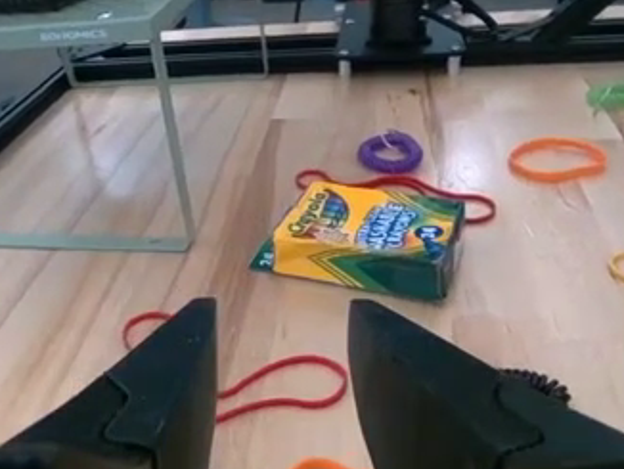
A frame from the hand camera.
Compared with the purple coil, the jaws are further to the left in the image.
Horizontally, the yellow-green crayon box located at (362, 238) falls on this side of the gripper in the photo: right
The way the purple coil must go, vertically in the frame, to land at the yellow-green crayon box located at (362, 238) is down.
